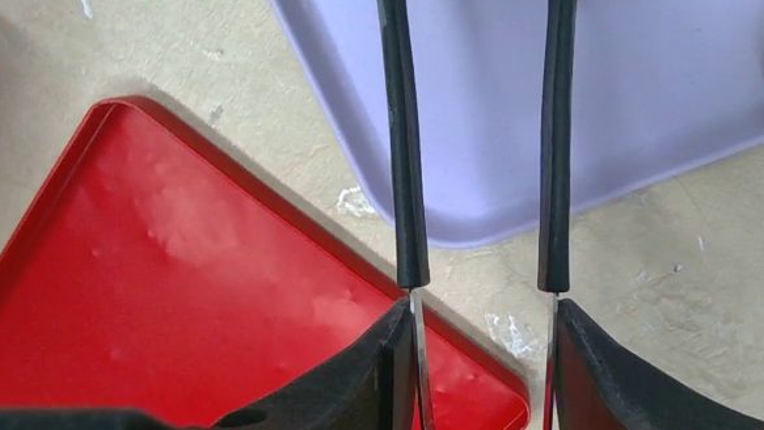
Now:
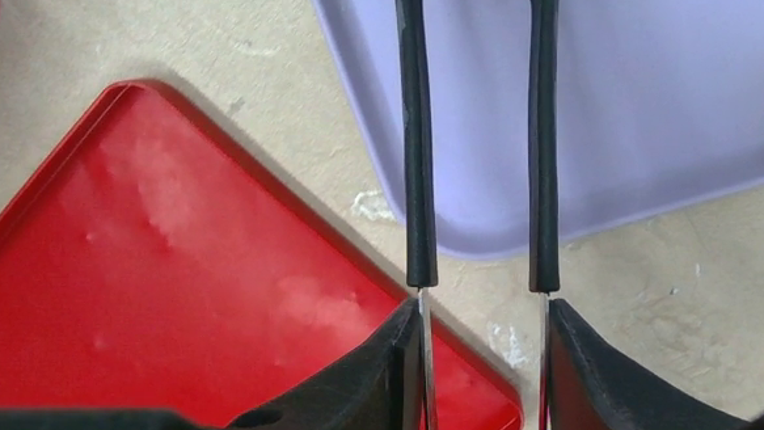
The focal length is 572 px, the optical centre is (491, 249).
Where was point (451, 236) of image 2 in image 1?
[439, 227]
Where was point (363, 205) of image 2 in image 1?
[348, 202]
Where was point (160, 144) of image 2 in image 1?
[150, 158]
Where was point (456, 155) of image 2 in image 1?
[433, 143]
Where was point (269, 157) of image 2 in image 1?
[252, 162]
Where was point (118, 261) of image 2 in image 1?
[124, 274]
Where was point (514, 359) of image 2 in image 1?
[517, 349]
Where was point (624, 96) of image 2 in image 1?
[599, 66]
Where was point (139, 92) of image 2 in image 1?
[125, 109]
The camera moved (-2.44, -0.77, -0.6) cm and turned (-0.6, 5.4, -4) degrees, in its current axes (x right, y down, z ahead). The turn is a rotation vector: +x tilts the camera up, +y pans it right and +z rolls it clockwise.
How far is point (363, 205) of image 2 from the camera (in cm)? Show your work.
Same point in image 1: (348, 202)
Lens distortion: small
With the camera's turn undone = (348, 202) rotated by (0.6, -5.4, 4) degrees = (293, 182)
Disparity in x = 293 - 363 = -70 px
Pixels from centre = 293 - 491 = -198 px
Depth = (focal length * move right - pixels from centre * move ahead) / disparity = (572 * (-2.44) - (-198) * (-0.6)) / (-70) = (-1395.68 - 118.8) / (-70) = -1514.48 / (-70) = 21.6 cm
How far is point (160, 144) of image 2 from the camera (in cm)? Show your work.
Same point in image 1: (150, 158)
Lens distortion: small
With the camera's turn undone = (150, 158) rotated by (0.6, -5.4, 4) degrees = (80, 119)
Disparity in x = 80 - 160 = -80 px
Pixels from centre = 80 - 491 = -411 px
Depth = (focal length * move right - pixels from centre * move ahead) / disparity = (572 * (-2.44) - (-411) * (-0.6)) / (-80) = (-1395.68 - 246.6) / (-80) = -1642.28 / (-80) = 20.5 cm
